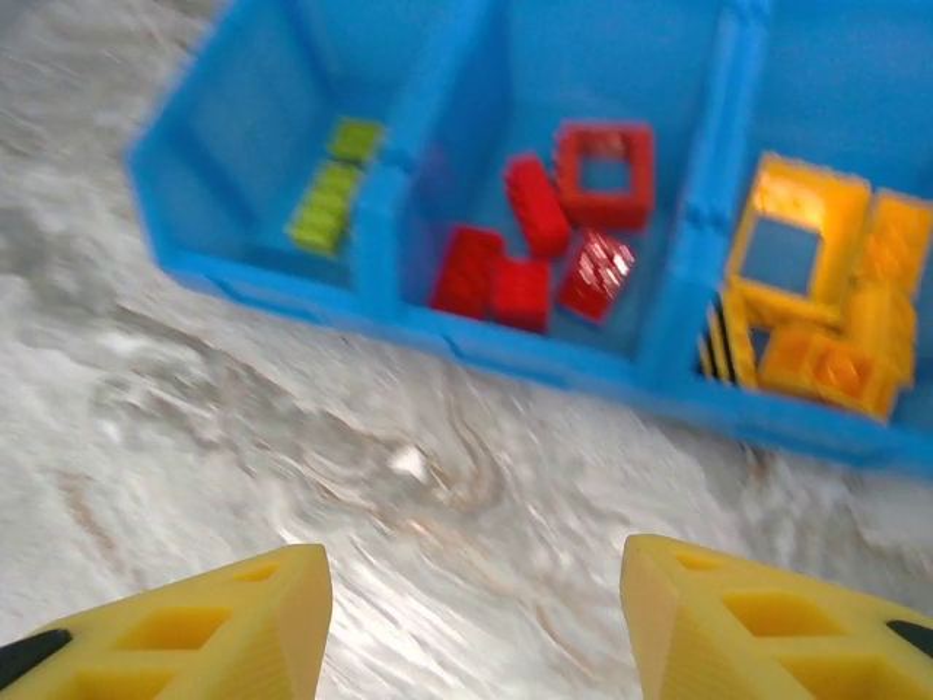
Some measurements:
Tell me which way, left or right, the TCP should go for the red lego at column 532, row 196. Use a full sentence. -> In this image, the red lego at column 532, row 196 sits on the gripper's right.
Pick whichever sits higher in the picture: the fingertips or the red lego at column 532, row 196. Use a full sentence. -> In the picture, the red lego at column 532, row 196 appears higher than the fingertips.
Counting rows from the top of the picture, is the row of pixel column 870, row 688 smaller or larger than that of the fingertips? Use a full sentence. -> The row number is larger for pixel column 870, row 688.
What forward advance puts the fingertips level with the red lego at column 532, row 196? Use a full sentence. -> Depth-wise, along the approach, the red lego at column 532, row 196 lies in front of the fingers by 29.9 cm.
